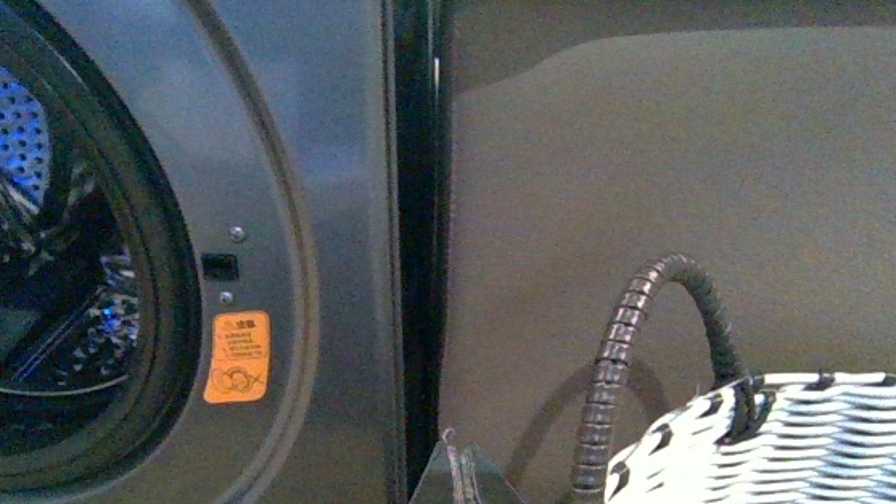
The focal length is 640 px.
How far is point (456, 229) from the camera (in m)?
0.33
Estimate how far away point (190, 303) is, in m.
0.34
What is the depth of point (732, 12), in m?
0.27
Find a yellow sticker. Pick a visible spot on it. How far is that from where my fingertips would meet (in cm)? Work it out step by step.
Where the fingertips would meet: pixel (438, 459), depth ≈ 10.0 cm
Yellow sticker: pixel (238, 371), depth ≈ 35.9 cm
Forward = object depth - fingertip depth = 35.9 - 10.0 = 25.9 cm
Right of the fingertips ≈ -9.1 cm
Down from the fingertips ≈ 0.9 cm
Total distance = sqrt(forward^2 + right^2 + down^2) = sqrt(25.9^2 + (-9.1)^2 + 0.9^2) = 27.5 cm
